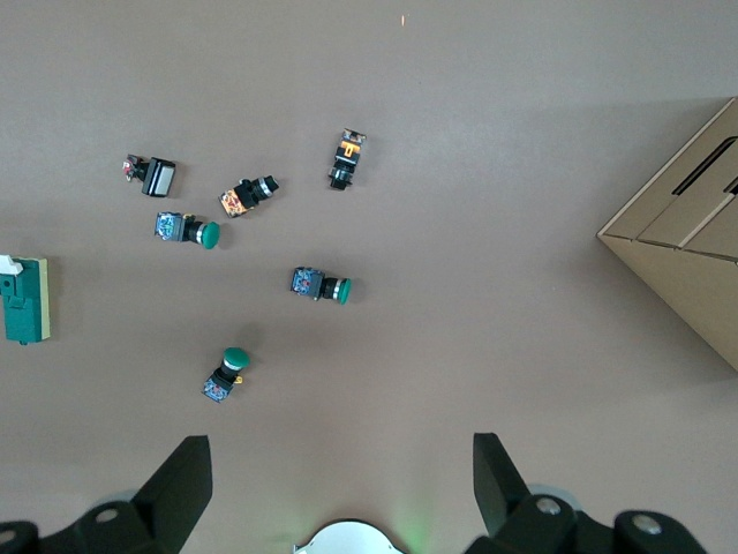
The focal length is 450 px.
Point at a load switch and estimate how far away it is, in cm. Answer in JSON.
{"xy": [23, 300], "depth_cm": 61.5}
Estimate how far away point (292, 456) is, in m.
0.693
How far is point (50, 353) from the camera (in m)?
0.671
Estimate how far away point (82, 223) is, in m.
0.631
